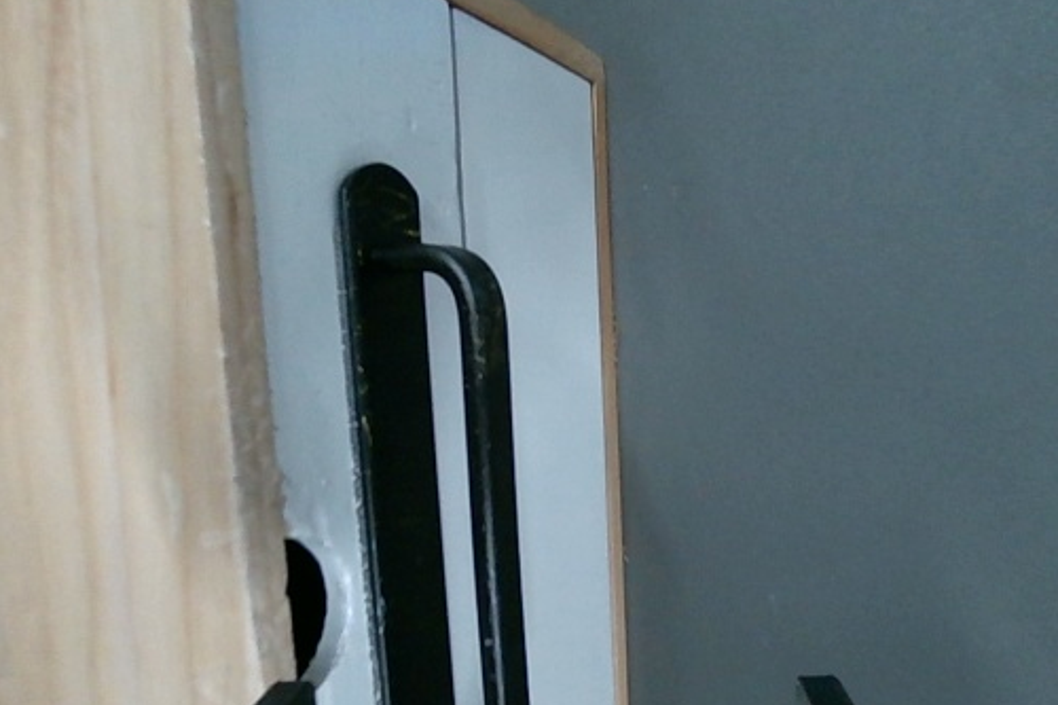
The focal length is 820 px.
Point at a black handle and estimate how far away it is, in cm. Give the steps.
Pixel: (386, 255)
Opposite edges: (367, 539), (517, 528)
Span in pixels = √((517 - 367)² + (539 - 528)²) = 150 px
Actual span ≈ 3.9 cm
Depth = focal length · actual span / span in pixels = 820 · 3.9 / 150 = 21.3 cm
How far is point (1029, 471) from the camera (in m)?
0.31
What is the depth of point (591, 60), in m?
0.34
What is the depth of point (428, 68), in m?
0.23
